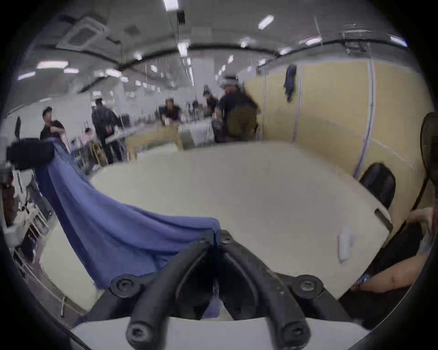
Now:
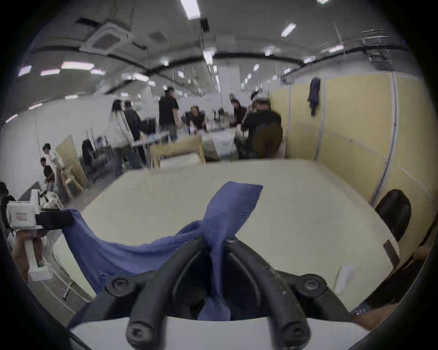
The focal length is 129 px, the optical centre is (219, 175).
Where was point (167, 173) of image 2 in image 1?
[145, 164]
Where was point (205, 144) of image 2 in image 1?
[182, 134]
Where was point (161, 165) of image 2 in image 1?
[138, 157]
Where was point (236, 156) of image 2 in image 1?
[213, 142]
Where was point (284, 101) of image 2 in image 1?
[259, 90]
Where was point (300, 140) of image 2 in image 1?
[276, 125]
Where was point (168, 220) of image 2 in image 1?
[151, 208]
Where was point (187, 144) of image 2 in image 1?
[163, 133]
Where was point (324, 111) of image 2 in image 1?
[300, 96]
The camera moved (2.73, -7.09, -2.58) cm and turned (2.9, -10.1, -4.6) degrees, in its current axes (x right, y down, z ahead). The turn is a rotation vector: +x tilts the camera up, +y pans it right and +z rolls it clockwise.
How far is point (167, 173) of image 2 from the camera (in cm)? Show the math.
Match in image 1: (145, 164)
Lens distortion: too large to triangulate
Depth ≈ 109.5 cm
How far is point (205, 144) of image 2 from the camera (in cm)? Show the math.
Match in image 1: (182, 134)
Lens distortion: small
Corrected for the turn = (182, 134) rotated by (-2.9, 10.1, 4.6) degrees = (209, 140)
Disparity in x = 209 - 205 = 4 px, too small to triangulate
Depth ≈ 210.6 cm
